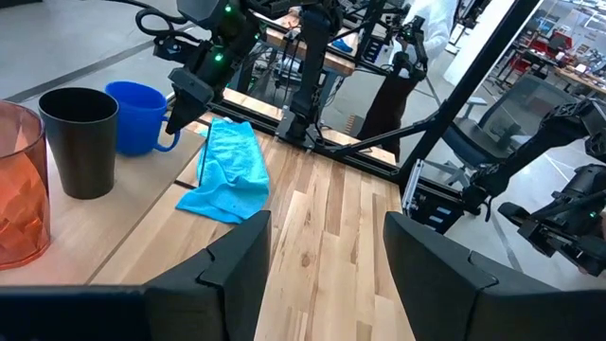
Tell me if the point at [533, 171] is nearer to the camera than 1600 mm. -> no
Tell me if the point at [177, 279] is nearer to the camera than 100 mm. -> yes
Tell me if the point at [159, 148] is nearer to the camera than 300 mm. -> no
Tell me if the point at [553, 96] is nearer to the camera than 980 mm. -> no
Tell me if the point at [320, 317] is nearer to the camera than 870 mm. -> yes
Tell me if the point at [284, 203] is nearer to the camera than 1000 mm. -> yes
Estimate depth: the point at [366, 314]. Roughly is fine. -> The camera's distance to the point at [366, 314] comes out to 593 mm.
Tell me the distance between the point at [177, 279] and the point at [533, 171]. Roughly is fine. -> From the point at [177, 279] to the point at [533, 171] it is 4725 mm.
